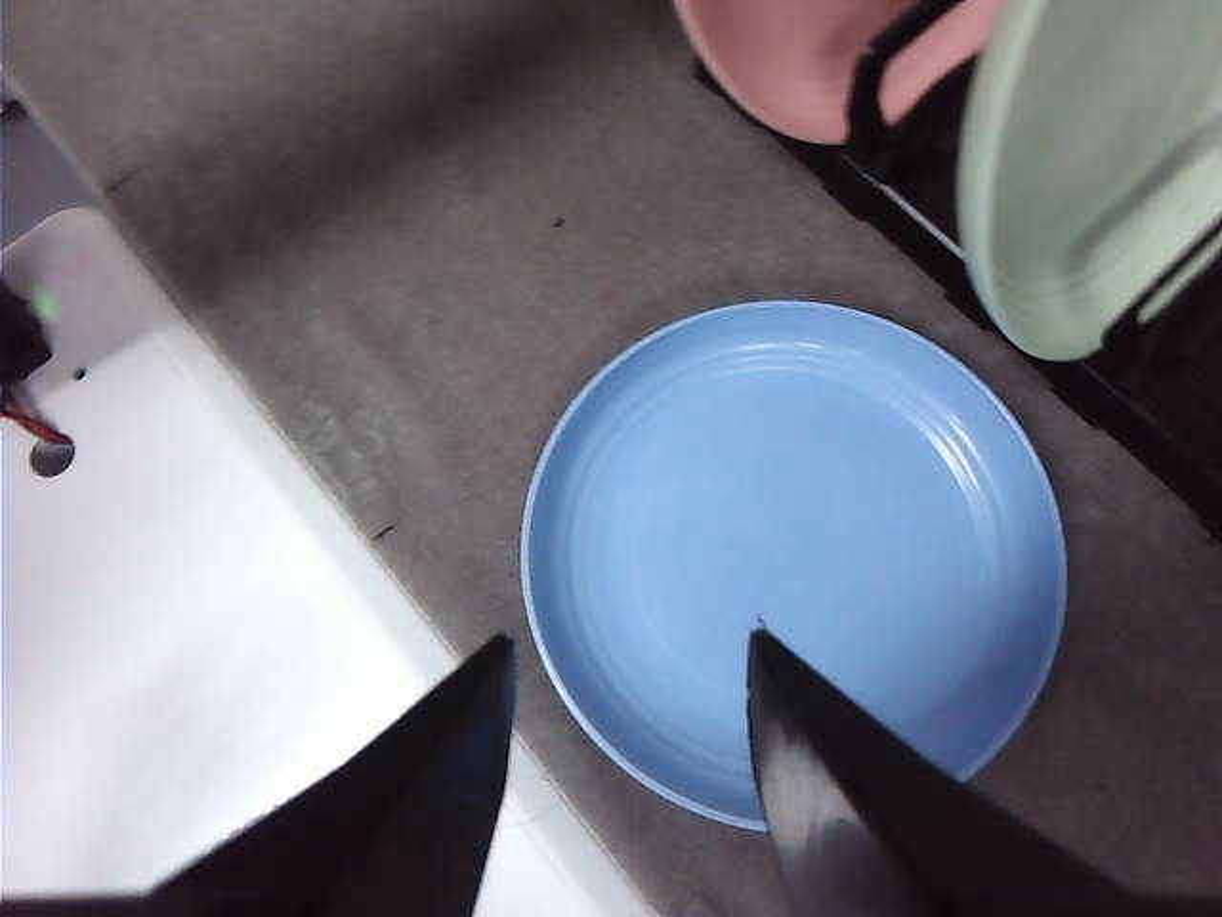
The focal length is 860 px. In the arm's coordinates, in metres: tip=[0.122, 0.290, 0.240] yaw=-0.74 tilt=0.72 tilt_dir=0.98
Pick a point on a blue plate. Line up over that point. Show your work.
Blue plate: at (793, 554)
Where the gripper would land: (696, 720)
Offset right in the picture ≈ 0.040 m
Offset up in the picture ≈ 0.063 m
Picture right, in the arm's axes = (cos(yaw), sin(yaw)) = (cos(-0.74), sin(-0.74)) = (0.738, -0.674)
Picture up, in the arm's axes = (-sin(yaw), cos(yaw)) = (0.674, 0.738)
Move = offset right × picture right + offset up × picture up = 0.040 × (0.738, -0.674) + 0.063 × (0.674, 0.738) = (0.072, 0.020) m
Goal = tip + move = (0.122, 0.290) + (0.072, 0.020) = (0.194, 0.310) m
Length of the move = √(0.072² + 0.020²) = 0.075 m
Already lined up (within 0.02 m)? 0.075 ≥ 0.02, so no
